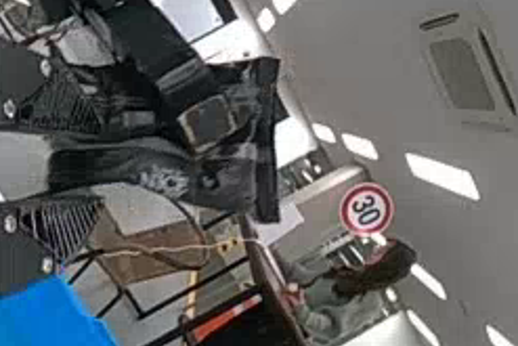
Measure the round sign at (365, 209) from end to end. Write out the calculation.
Actual span ≈ 42.3 cm
Edges: (340, 209), (393, 209)
Span in the image = 393 − 340 = 53 px
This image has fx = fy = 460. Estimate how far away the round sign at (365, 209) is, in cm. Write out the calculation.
Depth = focal length × actual span / span in the image = 460 × 42.3 / 53 = 367.1 cm
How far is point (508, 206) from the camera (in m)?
3.504
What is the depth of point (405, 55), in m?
3.823
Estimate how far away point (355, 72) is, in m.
4.993
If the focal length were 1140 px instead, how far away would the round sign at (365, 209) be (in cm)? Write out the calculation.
Depth = focal length × actual span / span in the image = 1140 × 42.3 / 53 = 909.8 cm
